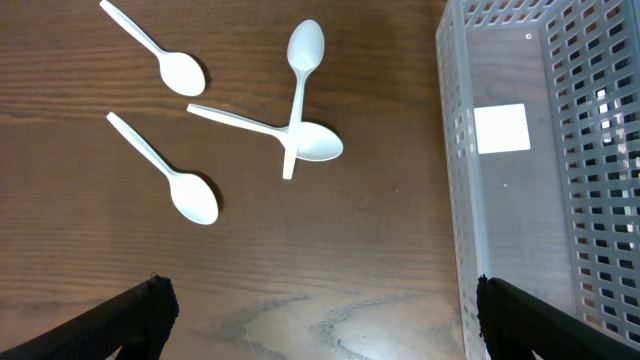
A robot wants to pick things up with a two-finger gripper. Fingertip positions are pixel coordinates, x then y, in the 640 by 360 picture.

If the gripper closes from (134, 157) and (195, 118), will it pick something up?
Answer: No

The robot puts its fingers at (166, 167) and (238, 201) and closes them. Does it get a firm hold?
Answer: No

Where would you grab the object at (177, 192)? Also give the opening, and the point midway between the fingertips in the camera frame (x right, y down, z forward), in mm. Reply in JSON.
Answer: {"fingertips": [[159, 216], [234, 177]], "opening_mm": 87, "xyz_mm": [-126, 17, 325]}

